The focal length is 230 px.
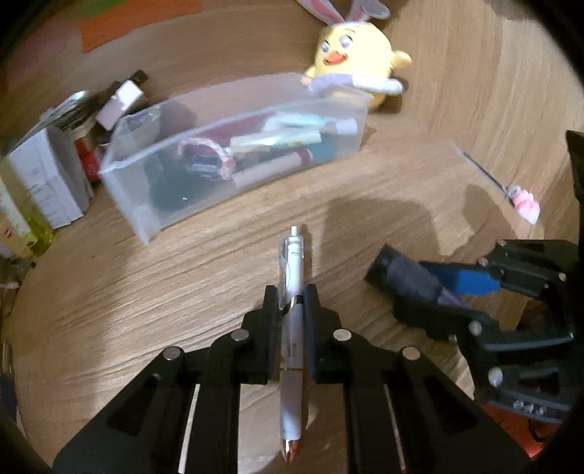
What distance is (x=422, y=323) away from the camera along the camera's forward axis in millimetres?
96

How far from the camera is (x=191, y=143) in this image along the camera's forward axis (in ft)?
0.444

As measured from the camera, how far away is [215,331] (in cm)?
12.1

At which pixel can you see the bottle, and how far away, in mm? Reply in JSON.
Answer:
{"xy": [401, 276], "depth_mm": 108}

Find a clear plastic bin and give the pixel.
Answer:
(204, 182)

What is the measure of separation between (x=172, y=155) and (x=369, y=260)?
0.158m

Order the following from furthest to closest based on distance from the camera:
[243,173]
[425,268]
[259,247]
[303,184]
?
[303,184]
[243,173]
[259,247]
[425,268]

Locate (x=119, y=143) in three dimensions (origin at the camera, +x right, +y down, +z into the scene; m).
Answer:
(-0.160, -0.086, 0.150)

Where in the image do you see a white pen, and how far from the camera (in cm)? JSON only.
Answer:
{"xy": [291, 328], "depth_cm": 11.1}

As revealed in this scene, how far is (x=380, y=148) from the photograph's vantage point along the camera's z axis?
25.9 centimetres

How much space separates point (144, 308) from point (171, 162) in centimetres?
10.6

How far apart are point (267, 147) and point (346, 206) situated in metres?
0.084

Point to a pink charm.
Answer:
(518, 198)

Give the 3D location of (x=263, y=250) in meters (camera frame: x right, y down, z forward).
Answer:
(-0.021, 0.010, 0.160)

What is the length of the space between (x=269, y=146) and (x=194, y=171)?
0.217 ft

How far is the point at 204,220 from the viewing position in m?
0.180

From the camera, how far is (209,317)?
0.127m

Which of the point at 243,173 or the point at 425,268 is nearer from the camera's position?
the point at 425,268

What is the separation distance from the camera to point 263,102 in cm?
28.8

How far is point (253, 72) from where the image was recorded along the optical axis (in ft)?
1.071

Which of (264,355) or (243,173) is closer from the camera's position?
(264,355)
